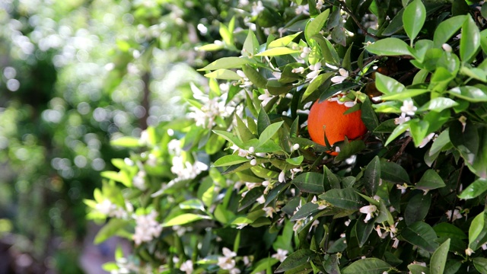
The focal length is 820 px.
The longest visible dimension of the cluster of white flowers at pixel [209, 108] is 0.095 m.
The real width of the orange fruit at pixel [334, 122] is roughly 0.071 m.
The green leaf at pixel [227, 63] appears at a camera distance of 0.977 m.
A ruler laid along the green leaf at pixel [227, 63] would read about 0.062 m.
